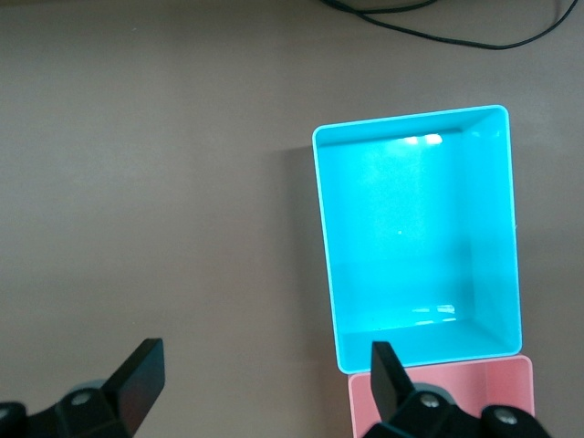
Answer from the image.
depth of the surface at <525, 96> about 522mm
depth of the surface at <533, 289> about 547mm
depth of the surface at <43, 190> about 542mm
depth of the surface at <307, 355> about 561mm
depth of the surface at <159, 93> about 527mm
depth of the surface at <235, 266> about 549mm
